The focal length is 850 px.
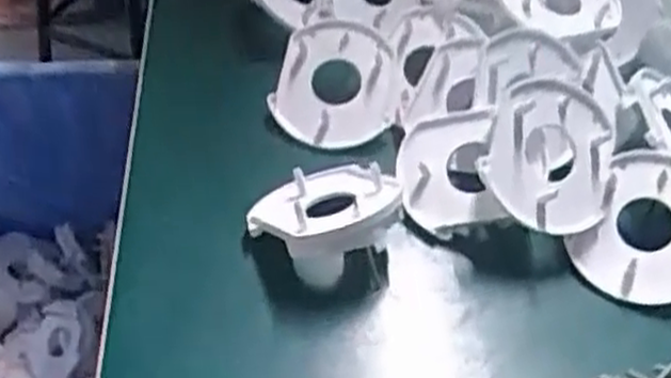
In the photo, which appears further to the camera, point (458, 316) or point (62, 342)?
point (62, 342)

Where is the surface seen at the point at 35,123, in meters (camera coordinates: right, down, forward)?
(-0.259, -0.057, 0.738)

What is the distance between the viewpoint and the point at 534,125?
0.383 m

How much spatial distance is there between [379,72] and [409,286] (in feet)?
0.417

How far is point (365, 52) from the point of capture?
0.443 metres

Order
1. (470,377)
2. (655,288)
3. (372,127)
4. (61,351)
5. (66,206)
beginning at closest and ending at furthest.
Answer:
(470,377) < (655,288) < (372,127) < (61,351) < (66,206)

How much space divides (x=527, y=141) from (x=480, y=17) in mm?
110

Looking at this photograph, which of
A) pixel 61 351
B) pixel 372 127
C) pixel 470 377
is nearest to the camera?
pixel 470 377

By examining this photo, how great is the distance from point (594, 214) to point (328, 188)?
12.2 cm

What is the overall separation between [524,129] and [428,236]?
0.065m

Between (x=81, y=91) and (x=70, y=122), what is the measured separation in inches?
1.39

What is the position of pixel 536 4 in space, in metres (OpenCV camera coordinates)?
(0.108, -0.099, 0.459)

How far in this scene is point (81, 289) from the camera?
0.787m

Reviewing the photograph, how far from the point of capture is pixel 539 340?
1.171ft

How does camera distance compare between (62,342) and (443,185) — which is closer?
(443,185)

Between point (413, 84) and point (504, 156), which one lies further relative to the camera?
point (413, 84)

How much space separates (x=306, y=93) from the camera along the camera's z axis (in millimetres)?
450

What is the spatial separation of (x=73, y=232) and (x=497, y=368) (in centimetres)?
55.4

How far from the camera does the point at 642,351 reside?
0.349 metres

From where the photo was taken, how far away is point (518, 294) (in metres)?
0.379

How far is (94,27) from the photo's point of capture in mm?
1460

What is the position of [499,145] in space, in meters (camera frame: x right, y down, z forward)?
(0.074, -0.019, 0.380)

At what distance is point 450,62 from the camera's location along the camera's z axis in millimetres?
443
